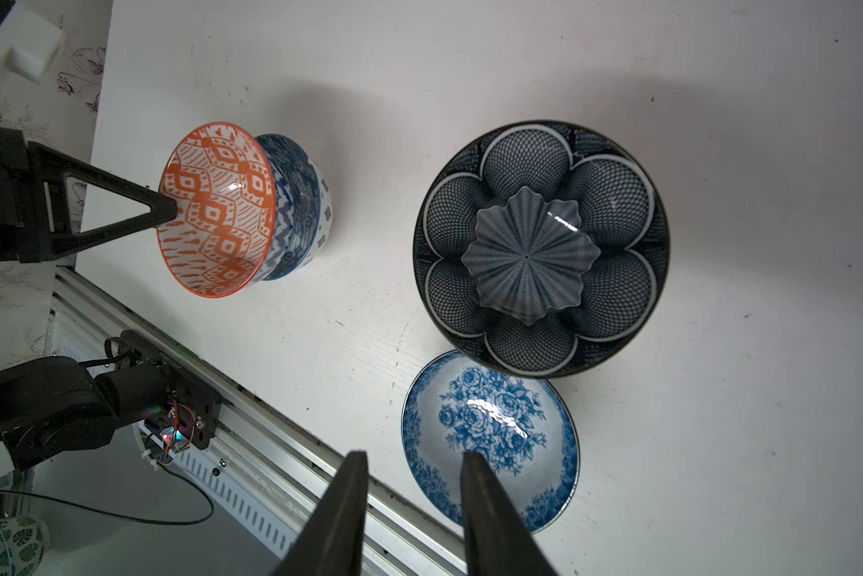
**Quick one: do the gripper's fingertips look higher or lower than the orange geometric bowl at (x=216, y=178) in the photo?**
Lower

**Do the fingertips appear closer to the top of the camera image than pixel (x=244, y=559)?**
Yes

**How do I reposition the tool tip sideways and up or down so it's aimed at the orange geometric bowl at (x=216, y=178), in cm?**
Left: 15.7 cm / up: 4.2 cm

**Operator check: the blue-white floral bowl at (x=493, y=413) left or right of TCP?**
Right

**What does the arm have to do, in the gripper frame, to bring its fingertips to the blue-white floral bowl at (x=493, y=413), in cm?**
Right: 6.8 cm / down: 11.3 cm / forward: 12.6 cm

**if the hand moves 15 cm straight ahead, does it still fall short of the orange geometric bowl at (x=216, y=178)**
Yes

